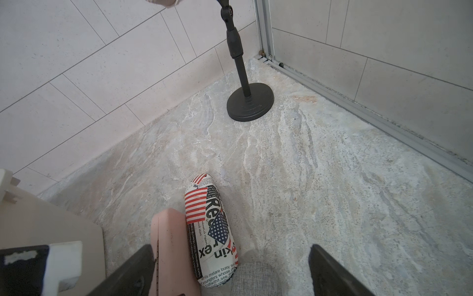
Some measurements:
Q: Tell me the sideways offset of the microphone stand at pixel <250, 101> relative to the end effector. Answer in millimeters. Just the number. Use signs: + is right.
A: 46
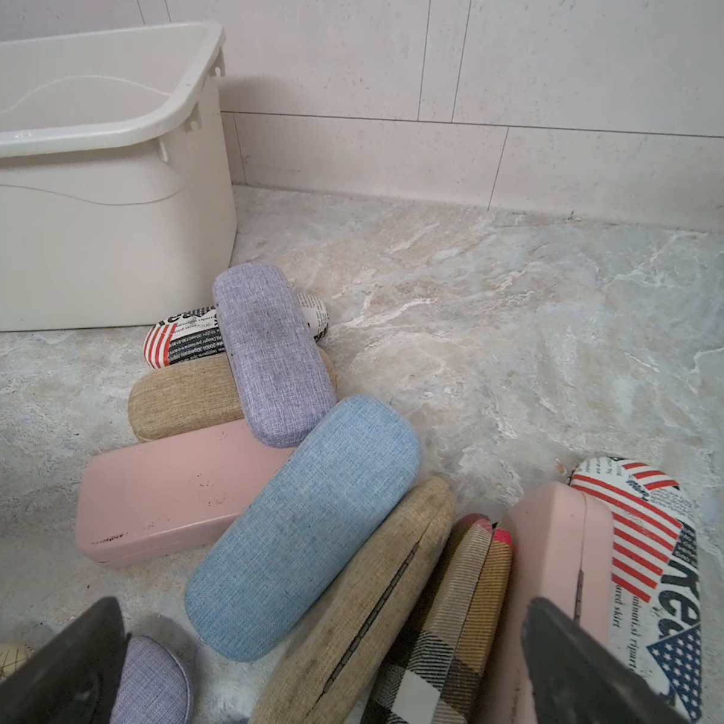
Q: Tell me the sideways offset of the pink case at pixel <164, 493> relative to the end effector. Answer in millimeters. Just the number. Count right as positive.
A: -102
